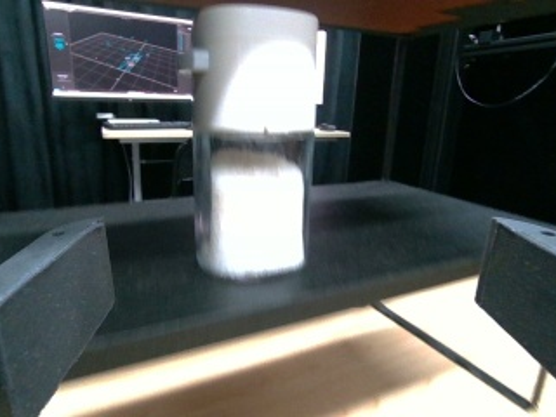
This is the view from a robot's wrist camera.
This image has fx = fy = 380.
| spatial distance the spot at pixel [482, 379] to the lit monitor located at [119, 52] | 1.85 m |
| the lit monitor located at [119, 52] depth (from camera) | 1.69 m |
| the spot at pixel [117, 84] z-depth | 1.71 m |
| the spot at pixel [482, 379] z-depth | 0.34 m |
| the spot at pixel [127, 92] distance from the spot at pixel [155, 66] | 0.19 m |
